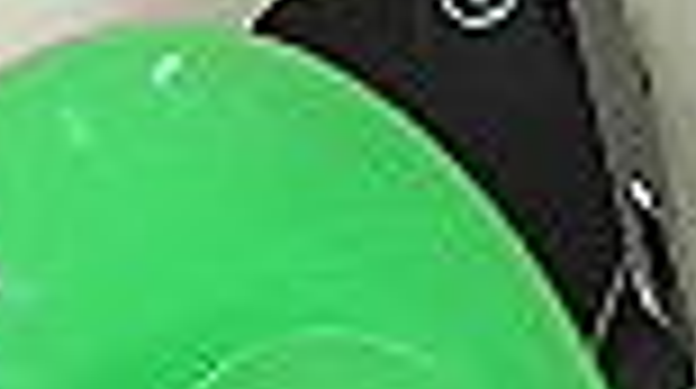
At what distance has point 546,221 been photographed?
473mm

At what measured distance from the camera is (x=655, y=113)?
0.748 meters

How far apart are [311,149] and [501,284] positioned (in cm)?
4.9

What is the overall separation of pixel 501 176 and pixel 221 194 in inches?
13.34

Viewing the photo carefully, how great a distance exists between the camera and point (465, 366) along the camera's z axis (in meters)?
0.154

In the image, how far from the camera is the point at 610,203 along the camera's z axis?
45.7 centimetres

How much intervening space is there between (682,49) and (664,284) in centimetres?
35.3

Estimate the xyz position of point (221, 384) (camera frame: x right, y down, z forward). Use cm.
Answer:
(-2.9, 4.5, 19.5)

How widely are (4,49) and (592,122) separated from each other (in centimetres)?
93.3

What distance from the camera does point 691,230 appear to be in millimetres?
720

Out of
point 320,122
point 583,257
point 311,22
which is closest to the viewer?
point 320,122

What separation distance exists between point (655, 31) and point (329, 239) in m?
0.683

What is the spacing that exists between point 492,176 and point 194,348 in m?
0.329

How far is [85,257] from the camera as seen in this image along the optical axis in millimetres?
189

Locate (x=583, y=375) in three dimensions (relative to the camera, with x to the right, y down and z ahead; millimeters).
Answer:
(36, 27, 119)

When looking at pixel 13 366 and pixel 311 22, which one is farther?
pixel 311 22

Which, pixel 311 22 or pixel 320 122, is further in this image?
pixel 311 22

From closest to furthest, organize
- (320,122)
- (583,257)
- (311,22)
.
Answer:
(320,122), (583,257), (311,22)

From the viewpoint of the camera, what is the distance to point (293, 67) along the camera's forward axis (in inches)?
6.40

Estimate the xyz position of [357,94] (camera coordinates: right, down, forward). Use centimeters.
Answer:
(0.2, -1.8, 15.5)

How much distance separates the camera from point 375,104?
15.2 centimetres

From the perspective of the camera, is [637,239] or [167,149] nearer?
[167,149]

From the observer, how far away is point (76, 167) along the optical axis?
0.604 feet
